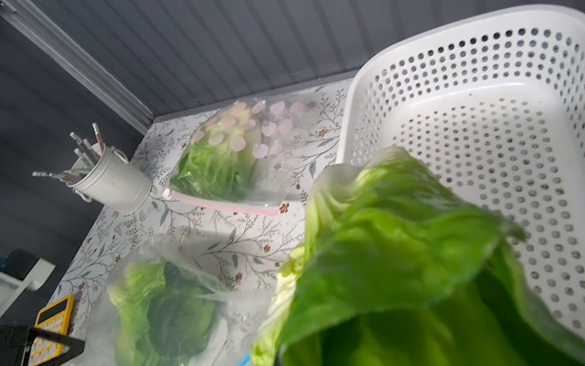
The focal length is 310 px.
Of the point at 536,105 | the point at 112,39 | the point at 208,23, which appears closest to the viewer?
the point at 536,105

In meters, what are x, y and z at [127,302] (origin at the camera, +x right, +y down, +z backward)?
(-0.192, 0.131, -0.374)

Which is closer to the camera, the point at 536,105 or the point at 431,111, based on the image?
the point at 536,105

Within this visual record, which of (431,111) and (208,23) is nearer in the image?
(431,111)

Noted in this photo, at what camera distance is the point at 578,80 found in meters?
0.284

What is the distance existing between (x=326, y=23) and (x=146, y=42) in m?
0.391

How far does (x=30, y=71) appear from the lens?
0.682m

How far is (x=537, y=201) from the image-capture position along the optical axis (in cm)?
28.9

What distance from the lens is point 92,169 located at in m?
0.574

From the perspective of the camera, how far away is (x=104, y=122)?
0.804 metres

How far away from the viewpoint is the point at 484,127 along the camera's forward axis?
1.162ft

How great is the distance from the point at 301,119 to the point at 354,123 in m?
0.187

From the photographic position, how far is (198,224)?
0.538 m

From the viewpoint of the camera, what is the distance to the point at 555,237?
27.0 centimetres

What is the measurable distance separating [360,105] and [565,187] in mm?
223

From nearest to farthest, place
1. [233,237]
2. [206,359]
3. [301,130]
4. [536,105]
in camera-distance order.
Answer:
[536,105] → [206,359] → [233,237] → [301,130]

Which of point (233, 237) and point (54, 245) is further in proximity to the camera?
point (54, 245)

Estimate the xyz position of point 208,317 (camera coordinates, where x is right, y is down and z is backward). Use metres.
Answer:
(-0.107, 0.161, -0.402)

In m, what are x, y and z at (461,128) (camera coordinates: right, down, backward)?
(0.207, -0.063, -0.367)

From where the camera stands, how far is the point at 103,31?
2.198 ft

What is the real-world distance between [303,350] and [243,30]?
0.576 meters

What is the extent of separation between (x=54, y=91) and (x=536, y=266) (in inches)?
36.00

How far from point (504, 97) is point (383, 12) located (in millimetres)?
211
